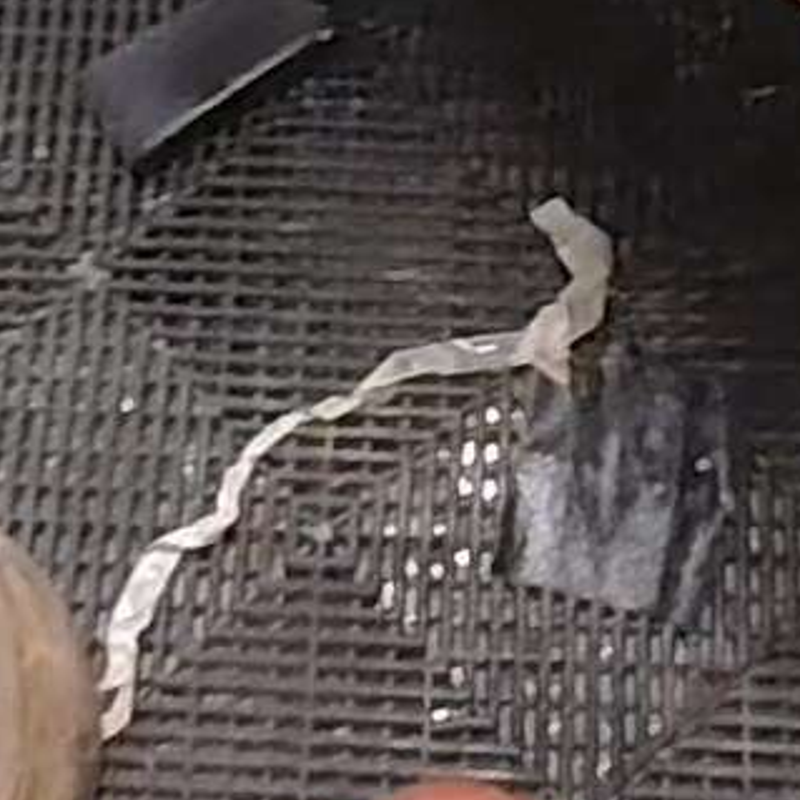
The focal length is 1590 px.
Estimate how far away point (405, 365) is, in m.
0.861
